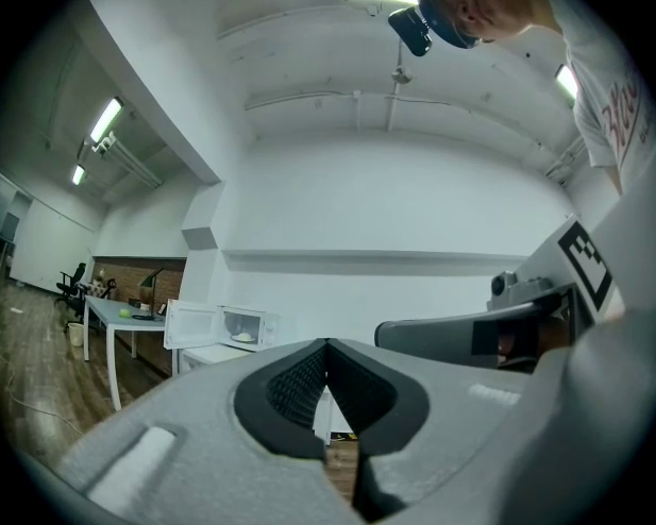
Operator: Range to the microwave at (241, 325)?
Robot: 1.13 meters
Operator: how far away is the spot at pixel (394, 148) from the camera in this shot
Robot: 1.47 meters
Operator: How far away from the viewer does the spot at pixel (463, 243) sit?
Robot: 1.08 meters
